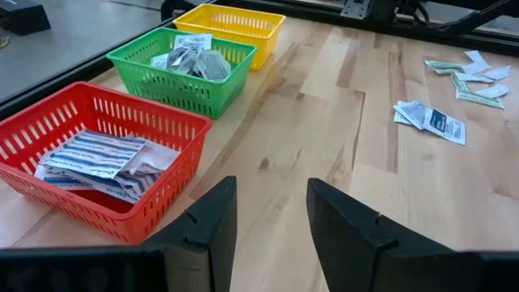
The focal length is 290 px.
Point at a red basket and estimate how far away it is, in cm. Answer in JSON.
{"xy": [10, 145], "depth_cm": 23.5}
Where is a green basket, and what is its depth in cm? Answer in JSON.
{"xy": [203, 96], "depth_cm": 32.0}
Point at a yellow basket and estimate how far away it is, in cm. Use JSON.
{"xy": [249, 27], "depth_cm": 50.8}
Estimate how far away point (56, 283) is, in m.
0.037
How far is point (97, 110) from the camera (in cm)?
29.0
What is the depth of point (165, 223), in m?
0.233
